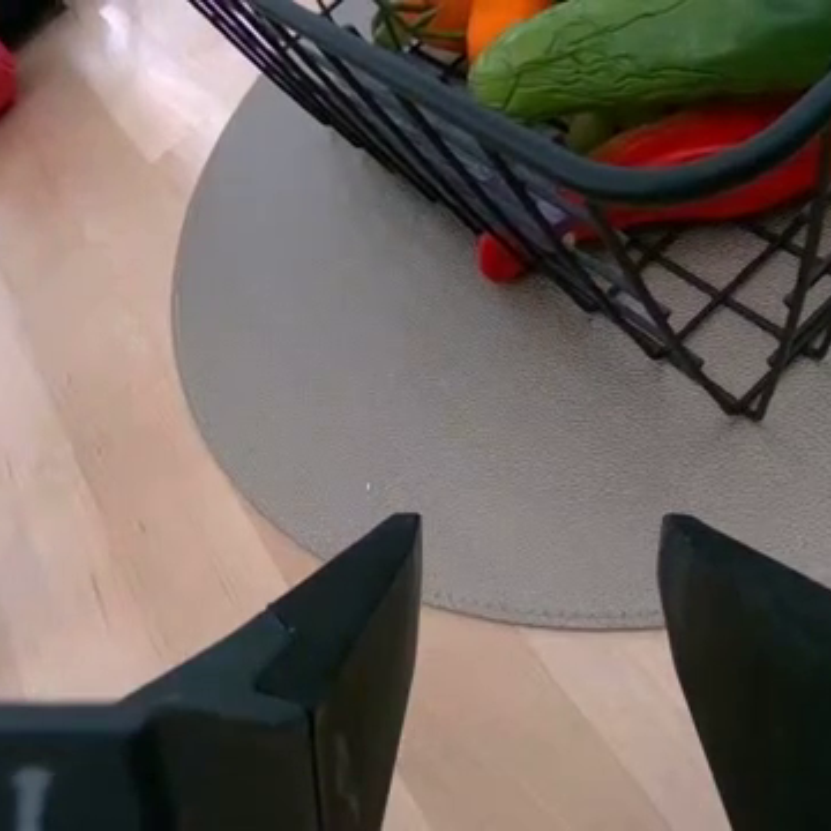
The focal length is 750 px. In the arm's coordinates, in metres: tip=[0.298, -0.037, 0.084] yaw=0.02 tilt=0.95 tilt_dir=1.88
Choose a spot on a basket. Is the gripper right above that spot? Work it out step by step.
Basket: pixel (732, 296)
Spot straight below the gripper: (659, 671)
Offset right in the image: about 0.036 m
Offset up in the image: about 0.108 m
Image right, in the arm's axes = (cos(yaw), sin(yaw)) = (cos(0.02), sin(0.02)) = (1.000, 0.020)
Image up, in the arm's axes = (-sin(yaw), cos(yaw)) = (-0.020, 1.000)
Move = offset right * image right + offset up * image up = 0.036 * (1.000, 0.020) + 0.108 * (-0.020, 1.000) = (0.034, 0.109) m
New position = tip + move = (0.298, -0.037) + (0.034, 0.109) = (0.332, 0.072) m
Length of the move = sqrt(0.034^2 + 0.109^2) = 0.114 m
Lined up (within 0.02 m)? 0.114 >= 0.02, so no
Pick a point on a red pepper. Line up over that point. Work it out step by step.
Red pepper: pixel (679, 139)
Spot straight below the gripper: (659, 671)
Offset right in the image: about 0.030 m
Offset up in the image: about 0.146 m
Image right, in the arm's axes = (cos(yaw), sin(yaw)) = (cos(0.02), sin(0.02)) = (1.000, 0.020)
Image up, in the arm's axes = (-sin(yaw), cos(yaw)) = (-0.020, 1.000)
Move = offset right * image right + offset up * image up = 0.030 * (1.000, 0.020) + 0.146 * (-0.020, 1.000) = (0.027, 0.147) m
New position = tip + move = (0.298, -0.037) + (0.027, 0.147) = (0.325, 0.110) m
Length of the move = sqrt(0.027^2 + 0.147^2) = 0.149 m
Lined up before moving (within 0.02 m)? 0.149 >= 0.02, so no
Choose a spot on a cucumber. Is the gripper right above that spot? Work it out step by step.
Cucumber: pixel (603, 56)
Spot straight below the gripper: (659, 671)
Offset right in the image: about 0.013 m (as if seen from straight overhead; perspective puts the point's pixel left of the landing spot)
Offset up in the image: about 0.163 m
Image right, in the arm's axes = (cos(yaw), sin(yaw)) = (cos(0.02), sin(0.02)) = (1.000, 0.020)
Image up, in the arm's axes = (-sin(yaw), cos(yaw)) = (-0.020, 1.000)
Move = offset right * image right + offset up * image up = 0.013 * (1.000, 0.020) + 0.163 * (-0.020, 1.000) = (0.010, 0.163) m
New position = tip + move = (0.298, -0.037) + (0.010, 0.163) = (0.308, 0.126) m
Length of the move = sqrt(0.010^2 + 0.163^2) = 0.163 m
Lined up (within 0.02 m)? 0.163 >= 0.02, so no
